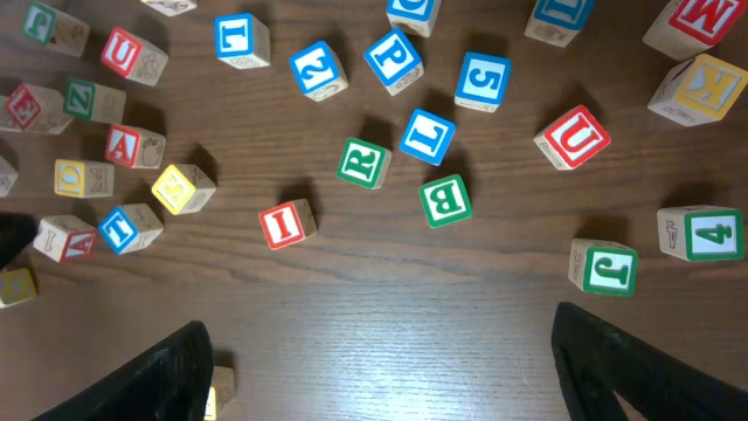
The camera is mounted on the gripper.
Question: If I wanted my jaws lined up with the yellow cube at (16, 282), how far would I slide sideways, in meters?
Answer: 0.339 meters to the left

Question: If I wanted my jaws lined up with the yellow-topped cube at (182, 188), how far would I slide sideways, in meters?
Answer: 0.148 meters to the left

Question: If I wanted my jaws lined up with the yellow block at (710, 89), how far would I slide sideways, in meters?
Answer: 0.199 meters to the right

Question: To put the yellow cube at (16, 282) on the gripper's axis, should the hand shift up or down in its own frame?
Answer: down

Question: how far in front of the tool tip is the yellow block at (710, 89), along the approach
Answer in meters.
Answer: 0.160 meters

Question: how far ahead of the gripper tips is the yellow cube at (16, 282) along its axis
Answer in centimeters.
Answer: 22.3 centimeters

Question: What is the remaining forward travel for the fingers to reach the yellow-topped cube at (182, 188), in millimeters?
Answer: 203 millimeters

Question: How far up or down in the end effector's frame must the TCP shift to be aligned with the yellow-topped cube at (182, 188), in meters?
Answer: 0.038 meters down

